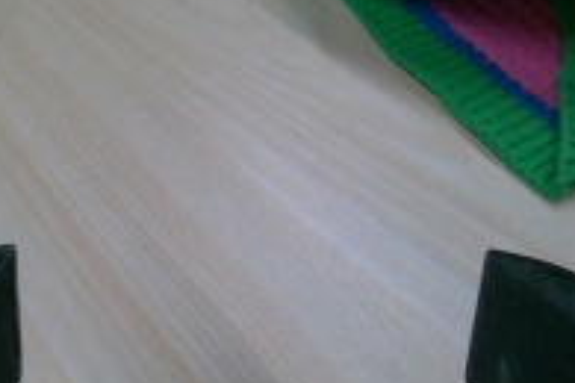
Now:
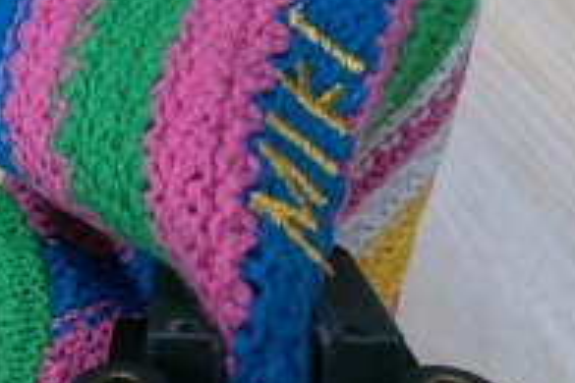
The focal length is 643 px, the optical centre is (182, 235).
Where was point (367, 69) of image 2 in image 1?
out of view
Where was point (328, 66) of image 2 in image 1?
out of view
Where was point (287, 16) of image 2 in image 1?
out of view
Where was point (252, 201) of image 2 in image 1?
out of view
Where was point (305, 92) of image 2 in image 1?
out of view
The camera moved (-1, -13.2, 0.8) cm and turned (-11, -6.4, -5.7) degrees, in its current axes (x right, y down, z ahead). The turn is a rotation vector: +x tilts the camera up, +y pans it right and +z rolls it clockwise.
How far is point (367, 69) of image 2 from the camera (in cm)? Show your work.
Same point in image 1: out of view, so can't triangulate
Depth ≈ 8.5 cm
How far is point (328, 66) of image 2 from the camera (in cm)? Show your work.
Same point in image 1: out of view, so can't triangulate
Depth ≈ 8.3 cm
